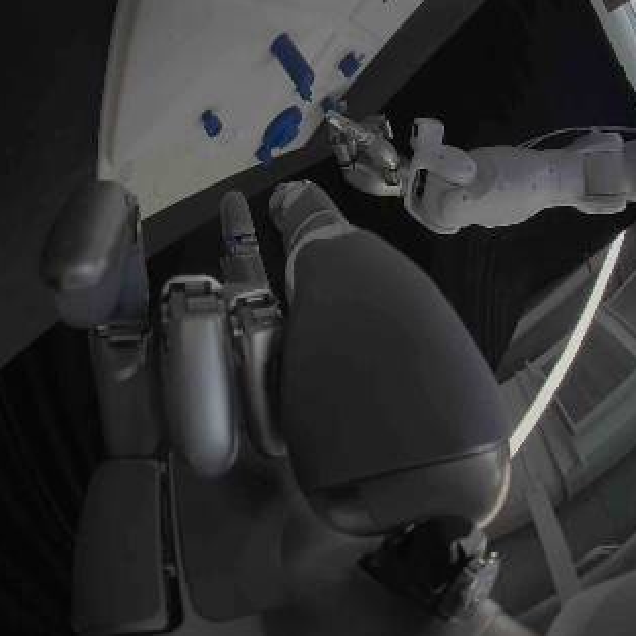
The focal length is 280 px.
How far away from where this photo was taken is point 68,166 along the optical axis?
0.130m

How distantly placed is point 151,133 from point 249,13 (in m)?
0.094

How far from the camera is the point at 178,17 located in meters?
0.092

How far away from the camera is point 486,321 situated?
4.430 ft

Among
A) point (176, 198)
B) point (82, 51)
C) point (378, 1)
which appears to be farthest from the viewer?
point (176, 198)

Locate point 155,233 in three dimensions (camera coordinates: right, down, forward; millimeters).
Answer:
(-234, -91, 346)

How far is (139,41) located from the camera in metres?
0.088

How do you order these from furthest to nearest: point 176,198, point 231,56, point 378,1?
point 176,198 → point 378,1 → point 231,56

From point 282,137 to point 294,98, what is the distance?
55 mm

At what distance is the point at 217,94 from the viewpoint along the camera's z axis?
6.76 inches

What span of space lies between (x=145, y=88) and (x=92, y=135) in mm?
57

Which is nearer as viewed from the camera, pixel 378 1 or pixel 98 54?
pixel 98 54

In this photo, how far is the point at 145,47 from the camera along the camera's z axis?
0.093 meters

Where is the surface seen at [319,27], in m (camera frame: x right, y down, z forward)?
(0.003, -0.220, 0.201)

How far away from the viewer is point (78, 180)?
0.483 ft

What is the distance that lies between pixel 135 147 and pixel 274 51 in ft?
0.397

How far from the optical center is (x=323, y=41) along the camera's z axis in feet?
0.743

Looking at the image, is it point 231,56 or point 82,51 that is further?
point 231,56

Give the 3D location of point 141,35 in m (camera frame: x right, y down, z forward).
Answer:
(-0.087, -0.106, 0.085)

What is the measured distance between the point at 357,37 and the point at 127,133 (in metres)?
0.287

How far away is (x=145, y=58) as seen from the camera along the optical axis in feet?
0.323

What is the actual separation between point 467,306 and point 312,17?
1.356 m
